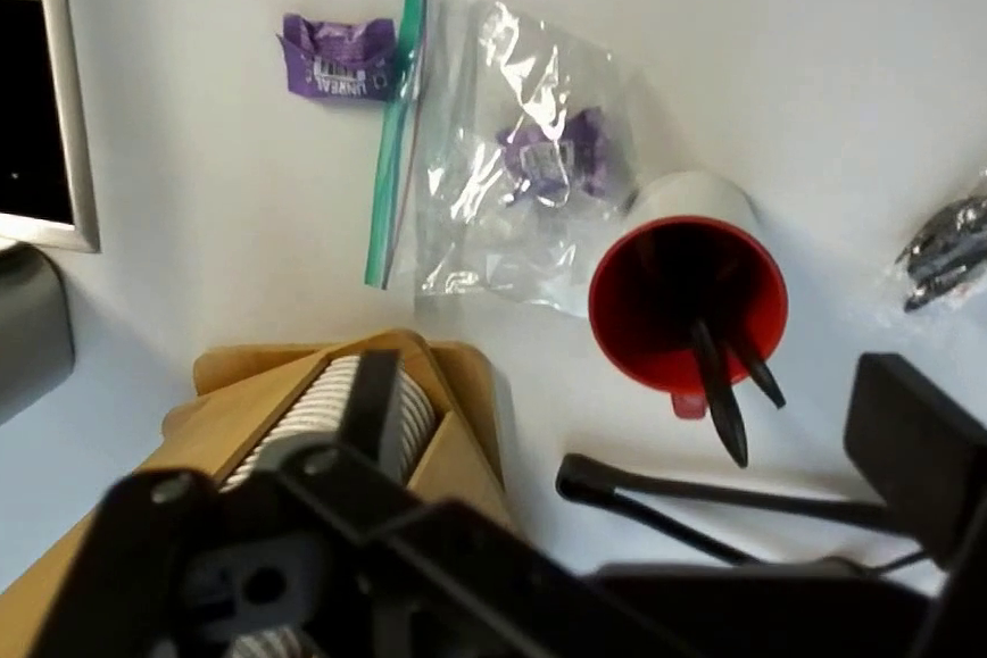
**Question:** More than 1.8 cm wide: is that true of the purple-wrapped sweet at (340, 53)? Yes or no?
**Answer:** Yes.

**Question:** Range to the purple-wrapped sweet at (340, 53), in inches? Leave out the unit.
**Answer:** 18.7

